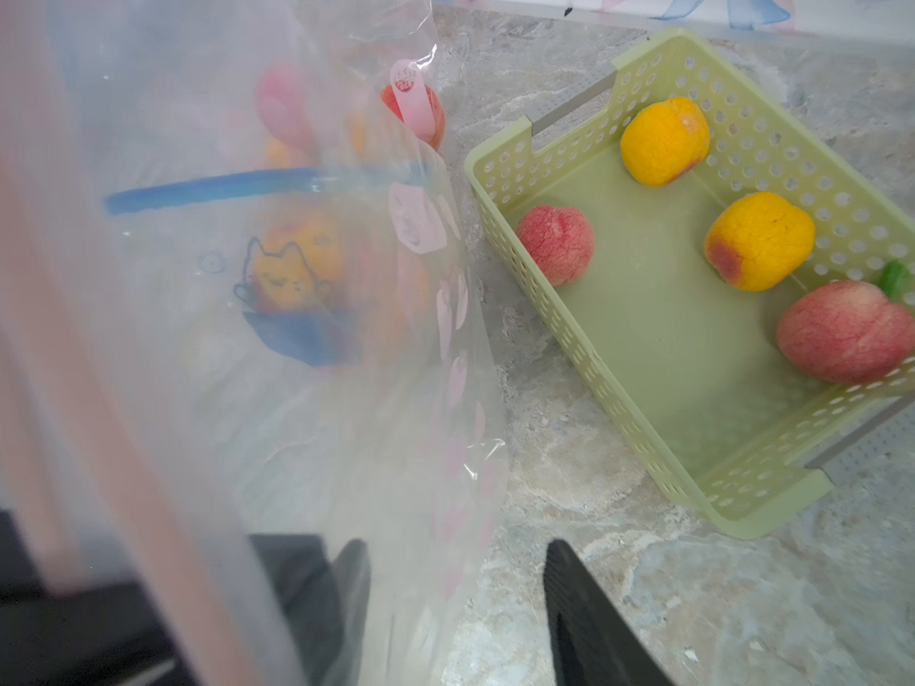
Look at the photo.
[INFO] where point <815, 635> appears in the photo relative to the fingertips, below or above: below
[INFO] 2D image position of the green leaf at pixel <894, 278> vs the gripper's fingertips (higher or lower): higher
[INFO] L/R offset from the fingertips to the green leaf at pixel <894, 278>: right 29.9 cm
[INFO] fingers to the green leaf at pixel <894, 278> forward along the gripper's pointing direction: 19.7 cm
